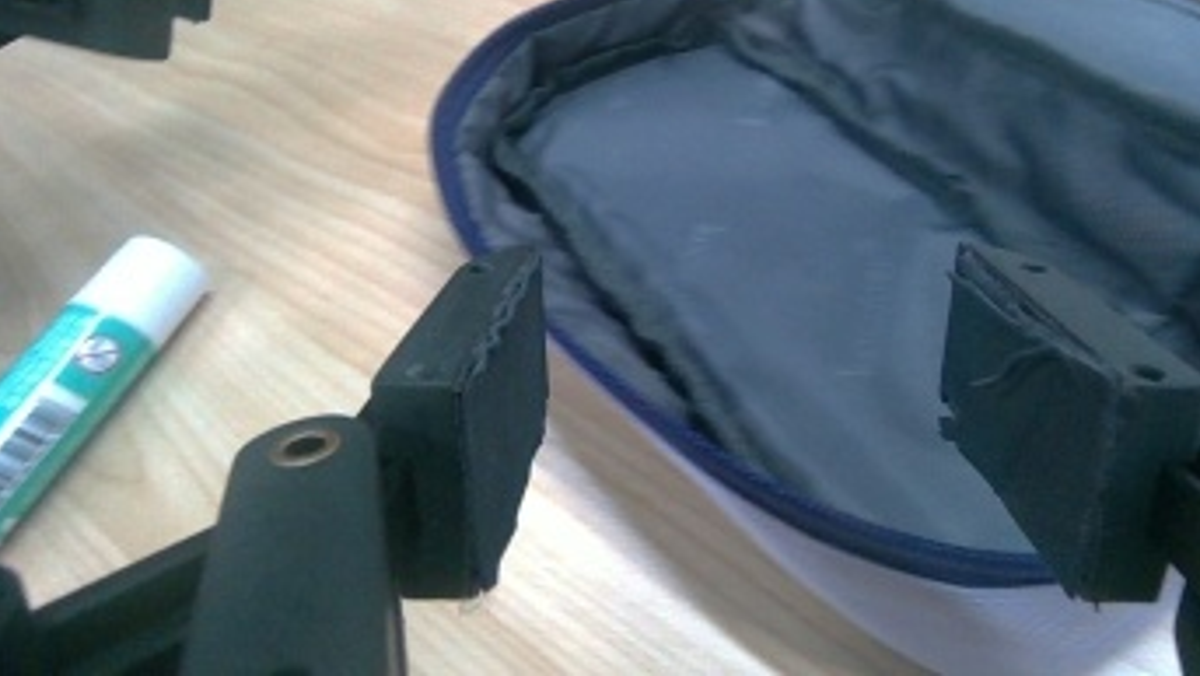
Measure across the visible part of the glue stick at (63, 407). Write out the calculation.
True span: about 2.5 cm
Edges: (15, 366), (92, 432)
Span in the image = sqrt((92 - 15)^2 + (432 - 366)^2) = 101 px
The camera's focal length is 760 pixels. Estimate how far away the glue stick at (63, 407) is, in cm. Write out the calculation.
Depth = focal length * true span / span in the image = 760 * 2.5 / 101 = 18.8 cm
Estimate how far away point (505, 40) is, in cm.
23.1
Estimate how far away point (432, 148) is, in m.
0.21
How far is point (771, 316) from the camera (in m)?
0.19
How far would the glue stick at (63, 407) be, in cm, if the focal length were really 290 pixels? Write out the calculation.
Depth = focal length * true span / span in the image = 290 * 2.5 / 101 = 7.2 cm
